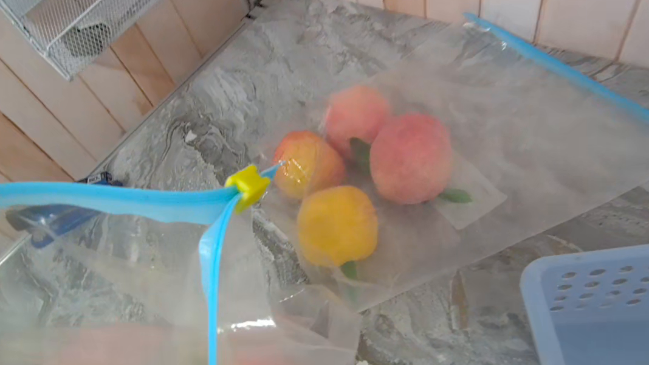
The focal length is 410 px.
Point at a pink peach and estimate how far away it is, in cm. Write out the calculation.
Position in the image: (411, 159)
Opposite edges: (411, 114), (411, 204)
Size in the image = 204 - 114 = 90 px
Actual size ~ 7.9 cm
Depth = focal length * actual size / size in the image = 410 * 7.9 / 90 = 36.0 cm
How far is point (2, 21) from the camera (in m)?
0.565
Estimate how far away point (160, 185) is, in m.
0.573
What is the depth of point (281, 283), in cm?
42.0
